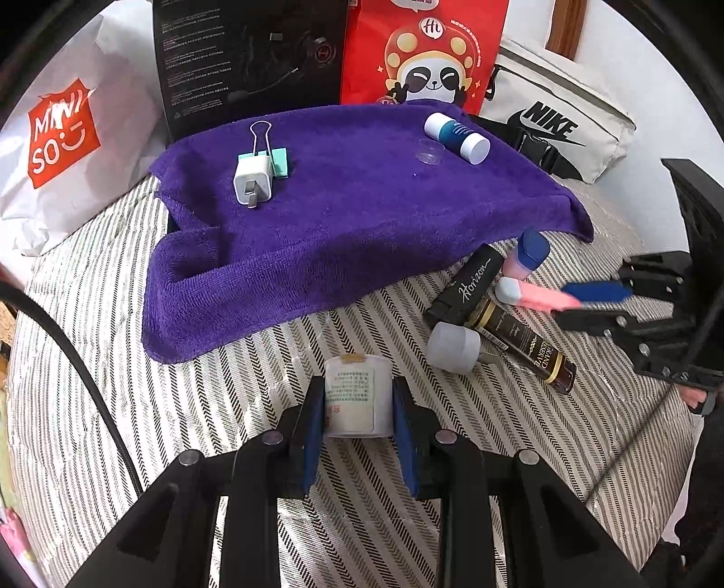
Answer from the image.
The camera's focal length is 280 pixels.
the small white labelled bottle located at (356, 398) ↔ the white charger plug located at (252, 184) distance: 0.158 metres.
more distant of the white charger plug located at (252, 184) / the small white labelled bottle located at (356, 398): The white charger plug.
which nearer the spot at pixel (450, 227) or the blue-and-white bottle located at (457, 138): The spot at pixel (450, 227).
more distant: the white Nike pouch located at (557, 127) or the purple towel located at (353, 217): The white Nike pouch.
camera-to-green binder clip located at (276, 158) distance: 0.196 metres.
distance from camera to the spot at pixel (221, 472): 0.062 metres.
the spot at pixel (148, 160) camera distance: 0.207 metres.
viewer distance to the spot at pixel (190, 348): 0.124 metres.
